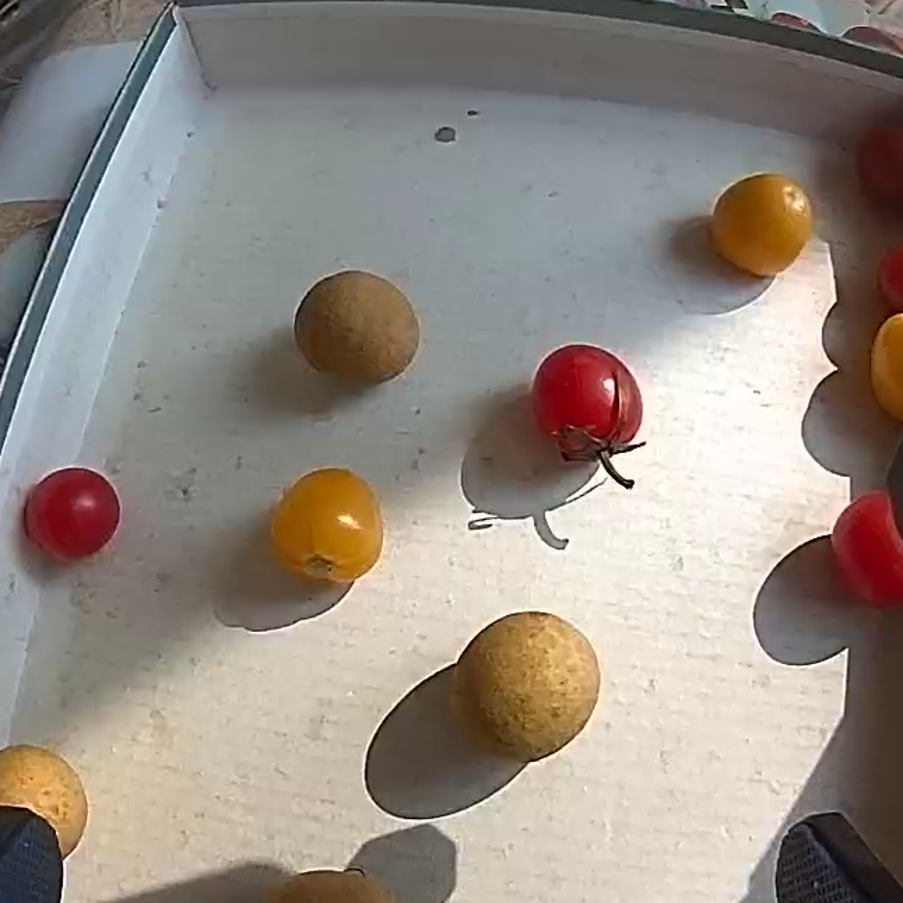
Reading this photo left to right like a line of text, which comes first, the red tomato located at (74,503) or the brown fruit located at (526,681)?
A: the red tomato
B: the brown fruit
A: the red tomato
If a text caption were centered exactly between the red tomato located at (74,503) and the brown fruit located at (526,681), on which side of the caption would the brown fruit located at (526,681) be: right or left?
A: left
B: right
B: right
